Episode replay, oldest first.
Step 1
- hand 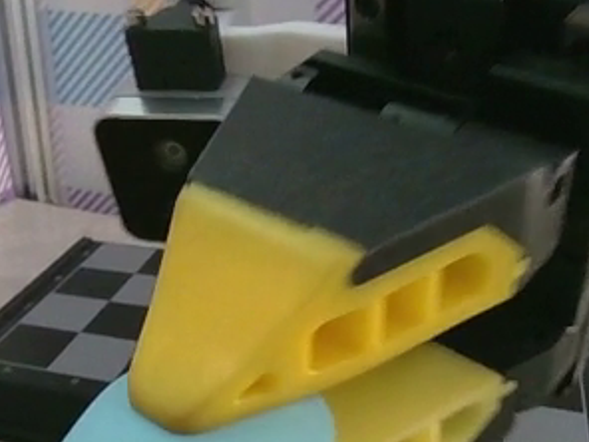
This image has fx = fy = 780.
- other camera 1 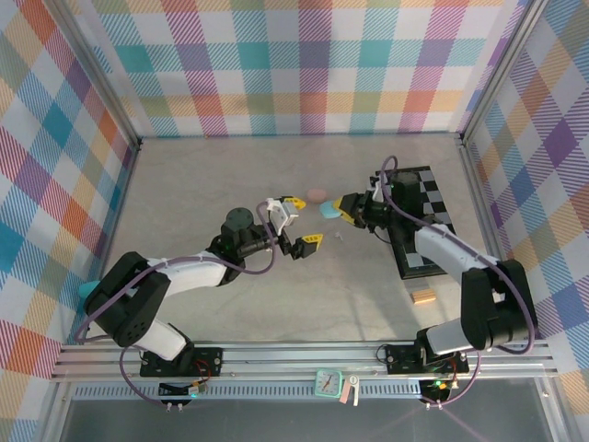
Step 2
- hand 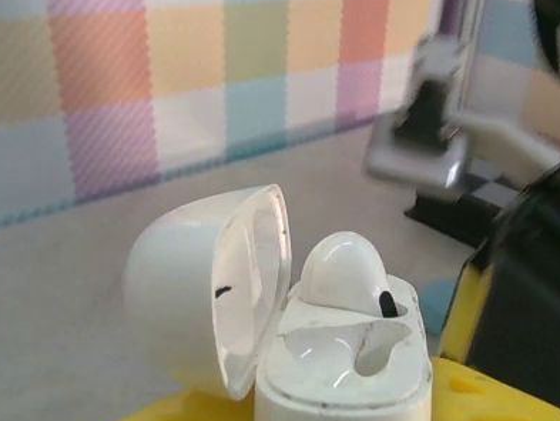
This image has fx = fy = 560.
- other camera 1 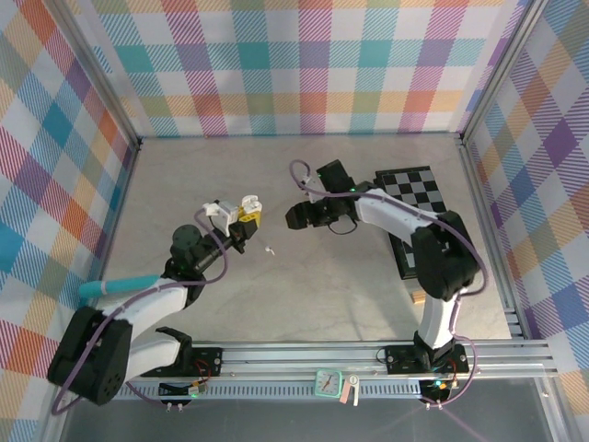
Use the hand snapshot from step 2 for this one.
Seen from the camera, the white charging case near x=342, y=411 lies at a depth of 5.5 centimeters.
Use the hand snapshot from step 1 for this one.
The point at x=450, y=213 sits 11.5 centimeters from the camera.
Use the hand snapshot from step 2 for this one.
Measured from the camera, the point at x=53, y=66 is 51.3 centimeters away.
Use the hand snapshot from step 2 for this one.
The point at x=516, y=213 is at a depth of 17.5 centimeters.
